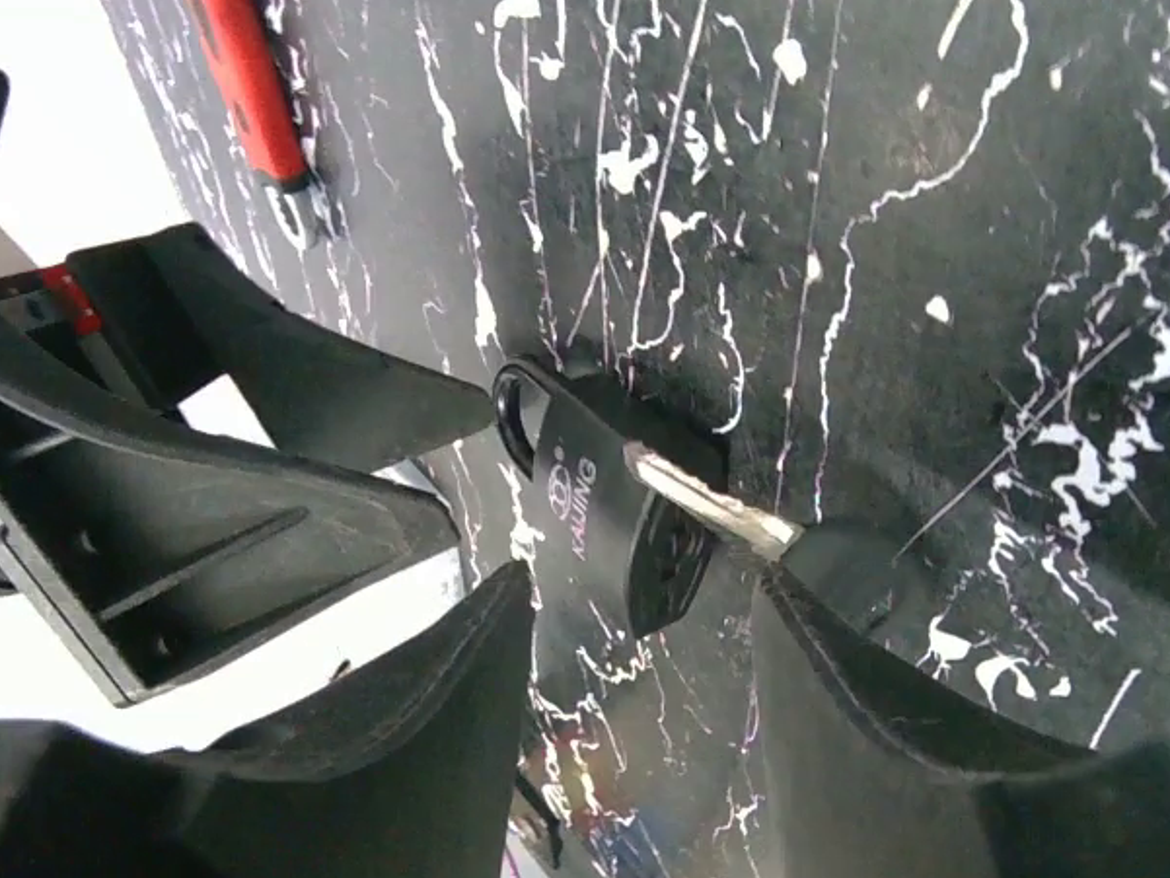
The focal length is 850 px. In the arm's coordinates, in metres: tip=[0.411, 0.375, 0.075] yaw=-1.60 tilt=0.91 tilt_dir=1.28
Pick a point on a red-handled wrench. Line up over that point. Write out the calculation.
Red-handled wrench: pixel (234, 41)
Going straight down, the gripper lands at: (844, 455)
Gap right in the image ≈ -0.272 m
Gap up in the image ≈ 0.041 m
Image right, in the arm's axes = (cos(yaw), sin(yaw)) = (cos(-1.60), sin(-1.60)) = (-0.029, -1.000)
Image up, in the arm's axes = (-sin(yaw), cos(yaw)) = (1.000, -0.029)
Move = gap right × image right + gap up × image up = -0.272 × (-0.029, -1.000) + 0.041 × (1.000, -0.029) = (0.049, 0.271) m
Target = tip + move = (0.411, 0.375) + (0.049, 0.271) = (0.460, 0.646) m
Length of the move = √(0.049² + 0.271²) = 0.275 m
Lined up already (within 0.02 m)? 0.275 ≥ 0.02, so no
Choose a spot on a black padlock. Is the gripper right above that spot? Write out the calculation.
Black padlock: pixel (629, 548)
Going straight down, the gripper lands at: (844, 455)
Gap right in the image ≈ -0.036 m
Gap up in the image ≈ -0.035 m
Image right, in the arm's axes = (cos(yaw), sin(yaw)) = (cos(-1.60), sin(-1.60)) = (-0.029, -1.000)
Image up, in the arm's axes = (-sin(yaw), cos(yaw)) = (1.000, -0.029)
Move = gap right × image right + gap up × image up = -0.036 × (-0.029, -1.000) + (-0.035) × (1.000, -0.029) = (-0.034, 0.037) m
Target = tip + move = (0.411, 0.375) + (-0.034, 0.037) = (0.377, 0.412) m
Length of the move = √((-0.034)² + 0.037²) = 0.050 m
Lined up (within 0.02 m)? 0.050 ≥ 0.02, so no
